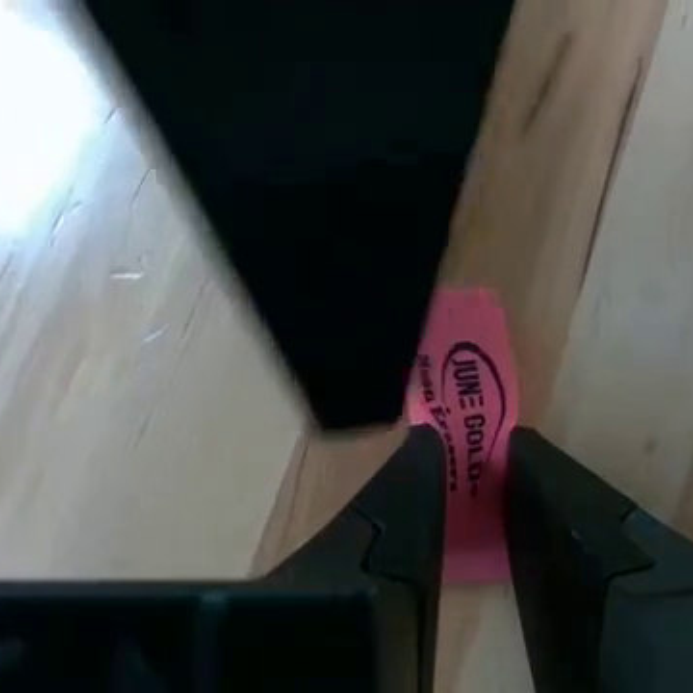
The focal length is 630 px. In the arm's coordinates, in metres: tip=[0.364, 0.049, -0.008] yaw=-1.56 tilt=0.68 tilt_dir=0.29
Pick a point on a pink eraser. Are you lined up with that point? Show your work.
Pink eraser: pixel (466, 395)
Spot straight below the gripper: (480, 461)
Offset right in the image ≈ -0.002 m
Offset up in the image ≈ 0.013 m
Image right, in the arm's axes = (cos(yaw), sin(yaw)) = (cos(-1.56), sin(-1.56)) = (0.011, -1.000)
Image up, in the arm's axes = (-sin(yaw), cos(yaw)) = (1.000, 0.011)
Move = offset right × image right + offset up × image up = -0.002 × (0.011, -1.000) + 0.013 × (1.000, 0.011) = (0.013, 0.002) m
Goal = tip + move = (0.364, 0.049) + (0.013, 0.002) = (0.377, 0.051) m
Length of the move = √(0.013² + 0.002²) = 0.013 m
Lined up (within 0.02 m)? 0.013 < 0.02, so yes
